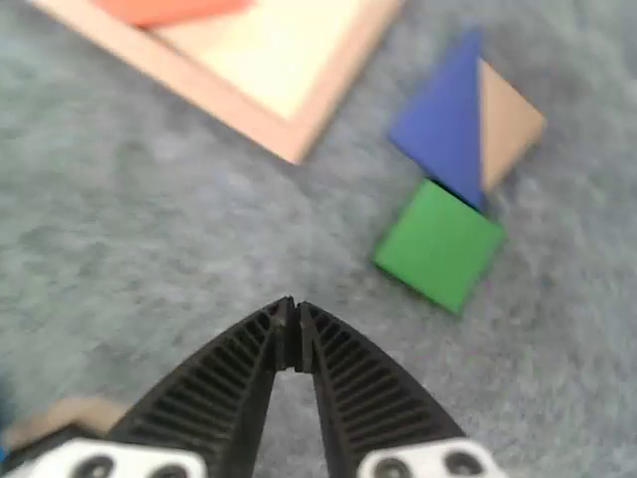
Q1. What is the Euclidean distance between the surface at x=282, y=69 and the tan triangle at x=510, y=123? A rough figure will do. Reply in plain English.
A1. They're about 8 centimeters apart.

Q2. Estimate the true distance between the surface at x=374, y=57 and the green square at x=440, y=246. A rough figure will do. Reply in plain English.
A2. ~7 centimeters

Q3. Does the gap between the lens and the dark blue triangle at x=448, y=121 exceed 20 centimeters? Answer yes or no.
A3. no

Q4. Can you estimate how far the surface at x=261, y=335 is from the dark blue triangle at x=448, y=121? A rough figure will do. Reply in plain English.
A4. Best guess: 10 centimeters.

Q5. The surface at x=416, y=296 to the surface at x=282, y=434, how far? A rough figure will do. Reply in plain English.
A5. My estimate is 8 centimeters.

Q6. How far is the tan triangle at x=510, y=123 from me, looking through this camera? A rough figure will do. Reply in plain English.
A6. Around 16 centimeters.

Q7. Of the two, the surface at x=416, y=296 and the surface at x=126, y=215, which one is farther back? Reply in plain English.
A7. the surface at x=416, y=296

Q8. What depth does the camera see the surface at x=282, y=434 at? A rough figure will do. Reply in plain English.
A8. The camera is 18 centimeters from the surface at x=282, y=434.

